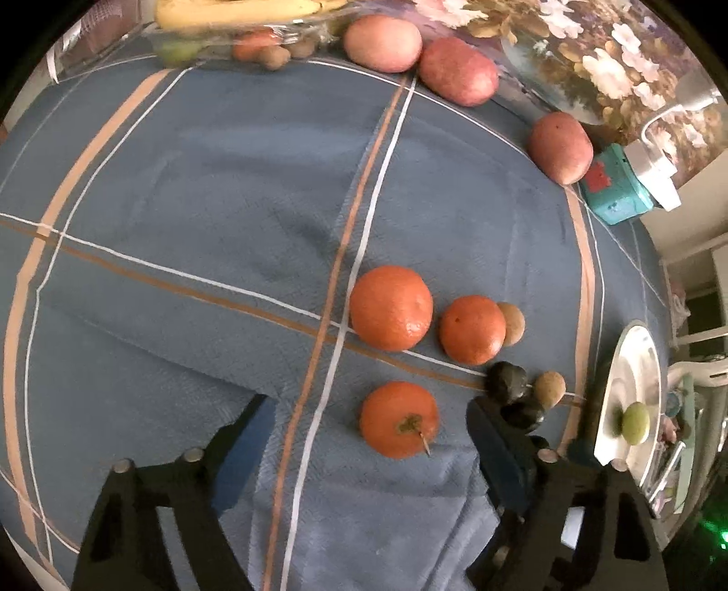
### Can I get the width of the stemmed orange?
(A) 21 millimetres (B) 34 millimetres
B

